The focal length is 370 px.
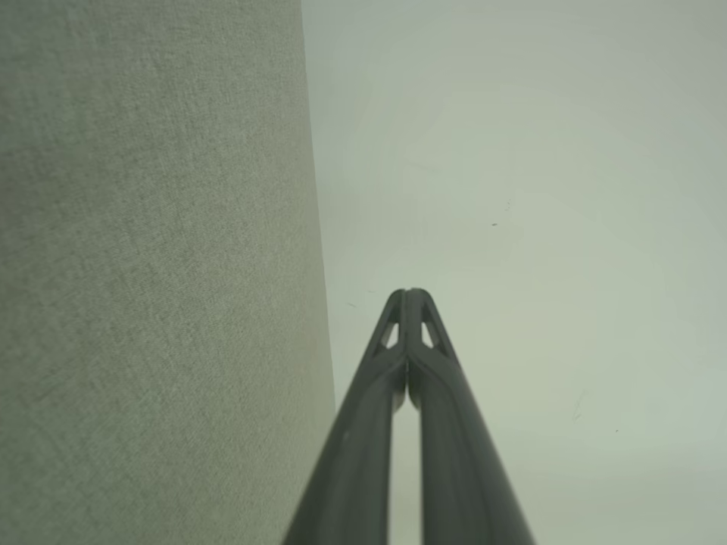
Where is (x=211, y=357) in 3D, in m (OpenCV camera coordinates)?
(-0.077, 0.043, 0.198)

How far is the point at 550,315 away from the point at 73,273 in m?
0.629

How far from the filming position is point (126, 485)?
15.7 centimetres

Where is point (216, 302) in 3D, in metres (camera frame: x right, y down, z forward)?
(-0.074, 0.015, 0.195)

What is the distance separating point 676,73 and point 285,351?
54.6 centimetres

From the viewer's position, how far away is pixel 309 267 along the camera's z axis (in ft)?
1.084

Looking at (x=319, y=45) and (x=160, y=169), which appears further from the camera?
(x=319, y=45)

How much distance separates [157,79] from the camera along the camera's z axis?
0.464 ft

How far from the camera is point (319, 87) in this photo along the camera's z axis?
1.639 feet

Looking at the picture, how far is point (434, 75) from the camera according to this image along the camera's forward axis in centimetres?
46.6

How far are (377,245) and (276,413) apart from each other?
0.369 metres

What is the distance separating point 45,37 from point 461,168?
1.593 feet

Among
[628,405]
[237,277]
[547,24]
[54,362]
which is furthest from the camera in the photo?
[628,405]

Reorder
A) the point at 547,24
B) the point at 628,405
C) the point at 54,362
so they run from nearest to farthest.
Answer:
the point at 54,362, the point at 547,24, the point at 628,405

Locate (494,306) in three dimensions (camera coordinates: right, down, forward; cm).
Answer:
(22.4, 5.8, 62.1)

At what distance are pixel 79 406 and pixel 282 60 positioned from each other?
21.5cm

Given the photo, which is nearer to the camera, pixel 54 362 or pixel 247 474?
pixel 54 362

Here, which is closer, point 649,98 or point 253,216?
point 253,216

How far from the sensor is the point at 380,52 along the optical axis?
464 mm

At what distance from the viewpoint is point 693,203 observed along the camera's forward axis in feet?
1.508

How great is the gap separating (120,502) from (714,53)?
662 mm

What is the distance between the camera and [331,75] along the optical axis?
0.489m

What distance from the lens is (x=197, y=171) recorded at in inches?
6.63
